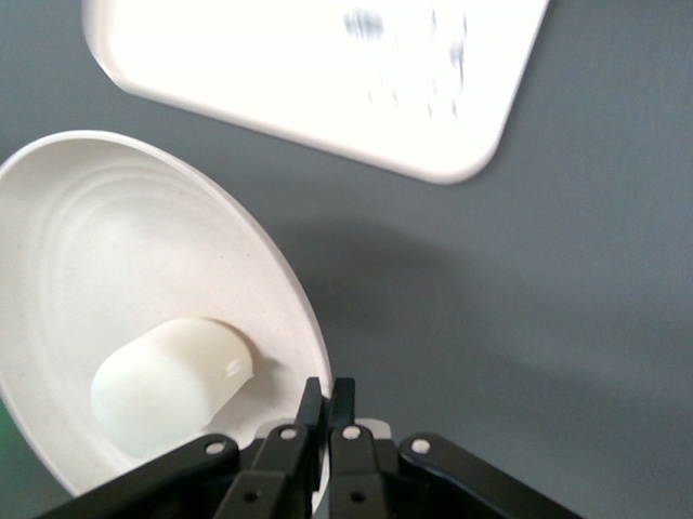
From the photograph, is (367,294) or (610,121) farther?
(367,294)

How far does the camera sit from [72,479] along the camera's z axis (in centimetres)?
19.4

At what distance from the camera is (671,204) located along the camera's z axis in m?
0.249

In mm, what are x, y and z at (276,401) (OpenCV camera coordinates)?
(-32, 62, 184)

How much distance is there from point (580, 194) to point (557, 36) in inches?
3.71

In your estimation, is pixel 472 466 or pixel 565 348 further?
pixel 565 348

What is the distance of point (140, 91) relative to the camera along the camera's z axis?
32.0cm

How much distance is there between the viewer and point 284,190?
31.2 centimetres

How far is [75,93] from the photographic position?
0.336 metres

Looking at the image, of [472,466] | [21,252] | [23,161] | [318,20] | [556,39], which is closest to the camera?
[472,466]

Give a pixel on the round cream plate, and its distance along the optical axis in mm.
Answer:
(130, 249), 174 mm

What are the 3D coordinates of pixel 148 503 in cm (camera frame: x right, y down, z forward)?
(-4.5, 5.4, 9.3)

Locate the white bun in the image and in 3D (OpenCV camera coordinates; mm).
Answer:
[162, 389], at (-72, 50, 160)

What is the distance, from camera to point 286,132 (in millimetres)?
298

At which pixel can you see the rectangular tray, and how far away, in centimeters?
(314, 77), 28.2 centimeters

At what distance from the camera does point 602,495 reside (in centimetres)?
31.0

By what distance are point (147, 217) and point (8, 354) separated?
10.1cm

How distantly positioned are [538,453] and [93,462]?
294mm

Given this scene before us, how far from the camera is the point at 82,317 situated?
190 millimetres

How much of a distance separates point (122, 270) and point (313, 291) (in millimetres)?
165
